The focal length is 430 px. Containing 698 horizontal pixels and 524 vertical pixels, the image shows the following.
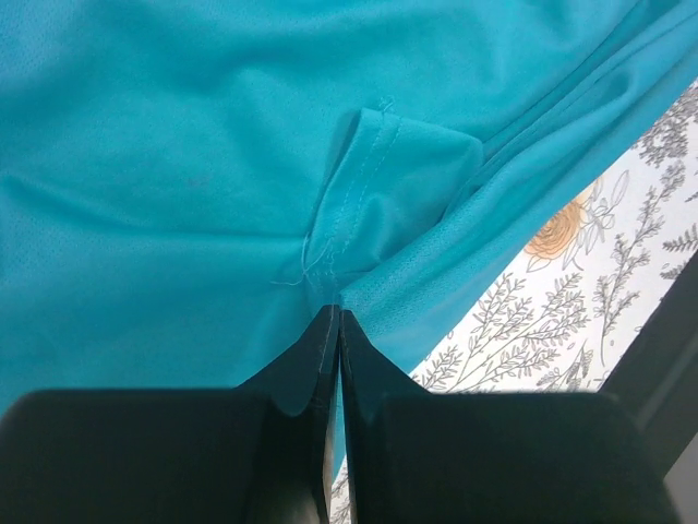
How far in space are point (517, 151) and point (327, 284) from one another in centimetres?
10.9

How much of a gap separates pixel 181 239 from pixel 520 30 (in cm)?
17.3

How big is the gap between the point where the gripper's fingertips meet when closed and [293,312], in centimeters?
4.3

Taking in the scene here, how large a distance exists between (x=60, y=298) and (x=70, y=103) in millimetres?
71

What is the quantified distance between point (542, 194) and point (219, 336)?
16.5cm

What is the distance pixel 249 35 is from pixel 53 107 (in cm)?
7.2

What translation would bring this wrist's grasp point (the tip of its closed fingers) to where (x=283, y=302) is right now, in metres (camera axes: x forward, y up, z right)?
(0.037, 0.002, -0.024)

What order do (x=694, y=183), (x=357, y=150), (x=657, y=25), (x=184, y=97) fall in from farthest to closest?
(x=694, y=183), (x=657, y=25), (x=357, y=150), (x=184, y=97)

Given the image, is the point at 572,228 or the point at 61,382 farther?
the point at 572,228

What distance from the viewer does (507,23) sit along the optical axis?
0.185m

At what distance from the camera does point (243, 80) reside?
0.527ft

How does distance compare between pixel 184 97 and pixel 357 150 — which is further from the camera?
pixel 357 150

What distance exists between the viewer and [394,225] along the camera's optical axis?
0.626 ft

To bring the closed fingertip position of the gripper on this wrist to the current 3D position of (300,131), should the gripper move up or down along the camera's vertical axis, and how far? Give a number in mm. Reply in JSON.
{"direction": "up", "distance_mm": 72}

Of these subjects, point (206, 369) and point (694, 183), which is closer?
point (206, 369)

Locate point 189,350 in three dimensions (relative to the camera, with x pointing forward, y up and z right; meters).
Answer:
(0.180, -0.036, -0.064)

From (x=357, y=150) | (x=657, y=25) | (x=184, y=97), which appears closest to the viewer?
(x=184, y=97)

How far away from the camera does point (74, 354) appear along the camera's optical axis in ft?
0.550

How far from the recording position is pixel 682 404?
312 millimetres

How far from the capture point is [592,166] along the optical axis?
0.208 m

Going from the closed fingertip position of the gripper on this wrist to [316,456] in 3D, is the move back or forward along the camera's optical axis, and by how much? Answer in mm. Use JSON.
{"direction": "back", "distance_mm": 96}

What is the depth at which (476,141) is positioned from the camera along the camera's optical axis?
19.4 cm

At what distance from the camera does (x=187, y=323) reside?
17.8 cm

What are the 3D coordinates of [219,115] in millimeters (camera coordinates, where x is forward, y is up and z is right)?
(162, 57, -46)

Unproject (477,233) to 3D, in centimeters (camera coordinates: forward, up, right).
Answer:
(19.8, 1.5, 6.3)

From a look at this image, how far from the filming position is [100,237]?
0.160 metres

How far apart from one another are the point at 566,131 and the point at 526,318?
0.102 m
